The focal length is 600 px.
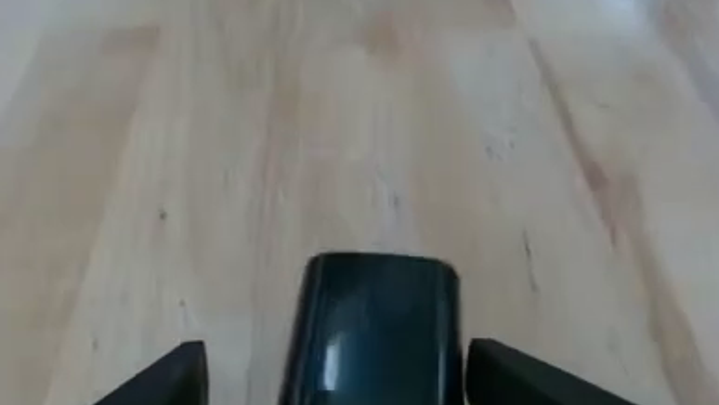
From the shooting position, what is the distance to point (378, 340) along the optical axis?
0.10 meters

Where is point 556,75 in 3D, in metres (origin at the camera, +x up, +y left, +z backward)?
(0.044, -0.067, -0.225)

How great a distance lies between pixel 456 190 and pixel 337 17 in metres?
0.10

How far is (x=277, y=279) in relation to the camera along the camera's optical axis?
15.6 cm

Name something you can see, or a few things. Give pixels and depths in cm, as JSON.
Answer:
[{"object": "black charging adapter", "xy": [372, 370], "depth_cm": 10.0}]

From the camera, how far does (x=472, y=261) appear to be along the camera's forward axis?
16.3 cm

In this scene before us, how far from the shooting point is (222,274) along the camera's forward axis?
15.6cm

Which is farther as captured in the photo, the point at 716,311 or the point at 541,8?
the point at 541,8

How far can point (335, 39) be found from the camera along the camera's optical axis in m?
0.24

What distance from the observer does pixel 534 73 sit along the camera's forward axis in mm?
225

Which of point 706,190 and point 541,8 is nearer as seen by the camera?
point 706,190

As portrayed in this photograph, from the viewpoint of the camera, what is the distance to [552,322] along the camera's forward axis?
0.494ft

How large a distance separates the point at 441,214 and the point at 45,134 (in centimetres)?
13.3

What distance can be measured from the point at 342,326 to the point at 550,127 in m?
0.12

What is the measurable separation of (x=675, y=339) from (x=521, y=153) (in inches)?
2.75

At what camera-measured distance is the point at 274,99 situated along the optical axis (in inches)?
8.29

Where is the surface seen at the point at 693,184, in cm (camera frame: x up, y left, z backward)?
(0.4, -9.5, -18.7)

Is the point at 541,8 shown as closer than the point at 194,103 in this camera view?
No
